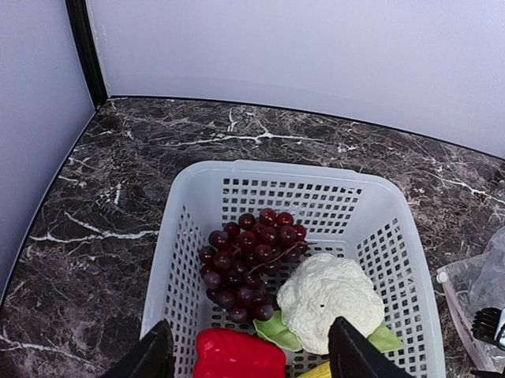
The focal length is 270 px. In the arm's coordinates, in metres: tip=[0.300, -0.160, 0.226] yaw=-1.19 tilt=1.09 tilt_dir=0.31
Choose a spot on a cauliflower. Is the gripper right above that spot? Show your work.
Cauliflower: at (328, 287)
Going straight down, the gripper lands at: (232, 354)
Offset right in the image: about 0.092 m
Offset up in the image: about 0.059 m
Image right, in the arm's axes = (cos(yaw), sin(yaw)) = (cos(-1.19), sin(-1.19)) = (0.372, -0.928)
Image up, in the arm's axes = (-sin(yaw), cos(yaw)) = (0.928, 0.372)
Move = offset right * image right + offset up * image up = 0.092 * (0.372, -0.928) + 0.059 * (0.928, 0.372) = (0.089, -0.063) m
Target = tip + move = (0.300, -0.160) + (0.089, -0.063) = (0.389, -0.223) m
Length of the move = sqrt(0.089^2 + (-0.063)^2) = 0.109 m
Lined up (within 0.02 m)? 0.109 >= 0.02, so no
